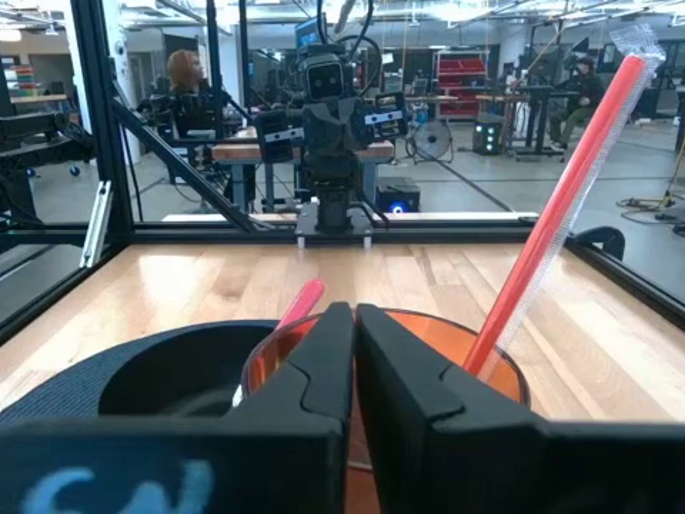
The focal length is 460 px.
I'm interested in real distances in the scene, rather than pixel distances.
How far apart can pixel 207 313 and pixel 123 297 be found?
5.62 inches

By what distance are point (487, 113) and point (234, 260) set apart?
4647mm

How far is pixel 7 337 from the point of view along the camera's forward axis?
20.25 inches

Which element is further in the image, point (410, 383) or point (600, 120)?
point (600, 120)

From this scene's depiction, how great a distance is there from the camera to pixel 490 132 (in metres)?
4.899

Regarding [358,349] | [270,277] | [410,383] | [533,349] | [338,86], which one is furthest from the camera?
[270,277]

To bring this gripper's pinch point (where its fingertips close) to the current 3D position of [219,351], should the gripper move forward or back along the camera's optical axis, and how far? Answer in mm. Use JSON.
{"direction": "forward", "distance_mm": 296}

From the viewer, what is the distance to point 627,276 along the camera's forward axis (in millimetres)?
671

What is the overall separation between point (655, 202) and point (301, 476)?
174.92 inches

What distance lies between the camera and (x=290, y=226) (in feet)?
2.912

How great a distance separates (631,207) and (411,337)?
172.91 inches

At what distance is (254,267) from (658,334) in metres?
0.538

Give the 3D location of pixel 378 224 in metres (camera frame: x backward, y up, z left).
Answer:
(-0.894, 0.062, -0.067)

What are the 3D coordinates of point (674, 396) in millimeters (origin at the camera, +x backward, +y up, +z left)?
(-432, -124, -295)

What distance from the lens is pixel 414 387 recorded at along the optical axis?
69mm

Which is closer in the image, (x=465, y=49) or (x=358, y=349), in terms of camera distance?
(x=358, y=349)

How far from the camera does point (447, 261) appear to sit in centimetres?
77.0

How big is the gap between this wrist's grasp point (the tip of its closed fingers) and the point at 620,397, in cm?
41.6

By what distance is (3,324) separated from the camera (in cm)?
52.8

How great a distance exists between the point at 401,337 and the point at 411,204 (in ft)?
9.726

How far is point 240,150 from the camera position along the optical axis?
221.8 centimetres

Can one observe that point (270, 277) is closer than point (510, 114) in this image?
Yes

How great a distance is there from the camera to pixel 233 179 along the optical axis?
2305 millimetres

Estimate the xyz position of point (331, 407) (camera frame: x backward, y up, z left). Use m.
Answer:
(-0.062, -0.020, 0.002)

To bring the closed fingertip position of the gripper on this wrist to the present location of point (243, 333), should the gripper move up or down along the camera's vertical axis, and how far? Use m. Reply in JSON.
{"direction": "down", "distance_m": 0.049}

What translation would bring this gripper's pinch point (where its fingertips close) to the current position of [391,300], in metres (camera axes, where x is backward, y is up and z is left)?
(-0.518, -0.040, -0.062)

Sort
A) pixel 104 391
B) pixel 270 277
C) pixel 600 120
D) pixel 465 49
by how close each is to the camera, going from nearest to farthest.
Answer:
pixel 600 120
pixel 104 391
pixel 270 277
pixel 465 49
